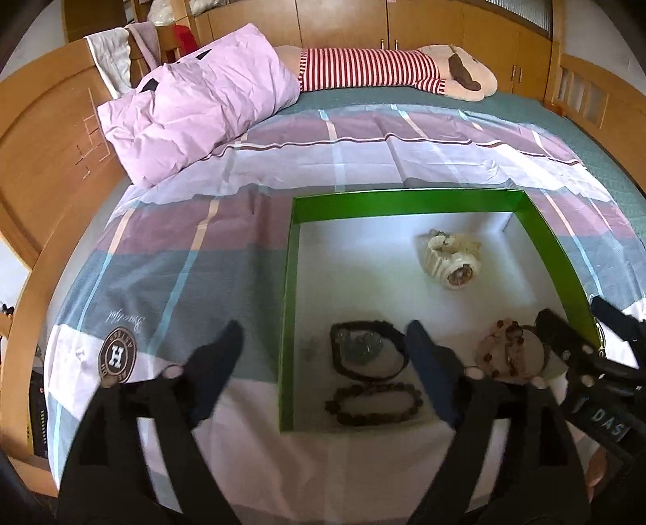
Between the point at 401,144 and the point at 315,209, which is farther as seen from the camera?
the point at 401,144

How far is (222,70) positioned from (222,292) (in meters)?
0.58

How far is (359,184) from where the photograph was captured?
1.190ft

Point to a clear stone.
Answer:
(363, 353)

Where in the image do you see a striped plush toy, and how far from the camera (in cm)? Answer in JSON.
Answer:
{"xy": [384, 71], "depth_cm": 69.5}

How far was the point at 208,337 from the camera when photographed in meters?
0.23

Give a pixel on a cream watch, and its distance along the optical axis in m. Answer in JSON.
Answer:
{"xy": [454, 261], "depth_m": 0.214}

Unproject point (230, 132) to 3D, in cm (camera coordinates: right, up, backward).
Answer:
(-21.7, 29.1, -50.0)

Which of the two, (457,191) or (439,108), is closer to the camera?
(457,191)

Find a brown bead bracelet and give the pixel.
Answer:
[374, 406]

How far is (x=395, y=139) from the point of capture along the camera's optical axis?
43.8 cm

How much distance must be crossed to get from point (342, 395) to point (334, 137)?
461 mm

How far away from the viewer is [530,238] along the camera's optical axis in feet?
0.72

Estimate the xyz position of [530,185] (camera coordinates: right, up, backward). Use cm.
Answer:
(39.7, 13.8, -33.8)

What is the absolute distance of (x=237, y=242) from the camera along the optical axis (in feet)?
1.02

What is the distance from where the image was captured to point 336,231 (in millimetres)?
274

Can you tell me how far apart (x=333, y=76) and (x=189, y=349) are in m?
0.90

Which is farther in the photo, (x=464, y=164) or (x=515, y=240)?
(x=464, y=164)

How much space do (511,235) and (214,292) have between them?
0.38 metres

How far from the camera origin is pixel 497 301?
221 mm

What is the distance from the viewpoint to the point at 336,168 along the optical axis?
0.40 meters

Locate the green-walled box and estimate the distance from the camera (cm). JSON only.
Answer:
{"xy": [404, 202], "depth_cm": 24.3}

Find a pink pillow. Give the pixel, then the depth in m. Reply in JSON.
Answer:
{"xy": [202, 105], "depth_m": 0.430}
